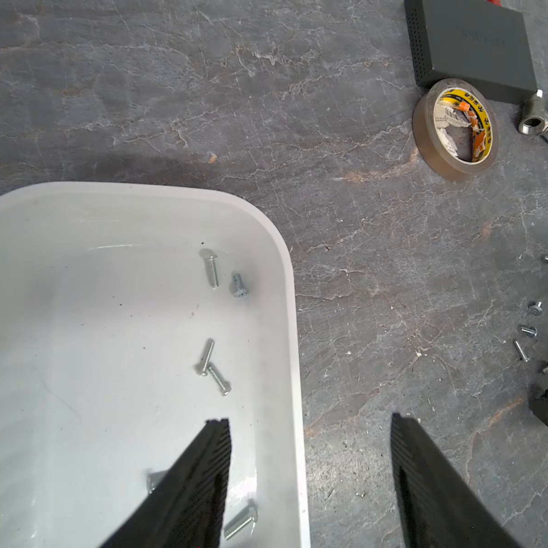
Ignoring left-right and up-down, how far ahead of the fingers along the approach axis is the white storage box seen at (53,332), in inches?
Still 3.6 in.
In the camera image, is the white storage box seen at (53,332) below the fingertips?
No.
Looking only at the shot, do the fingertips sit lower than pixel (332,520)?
No.
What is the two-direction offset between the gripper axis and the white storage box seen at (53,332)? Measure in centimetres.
Go 15.8 cm to the left and 3.2 cm down.
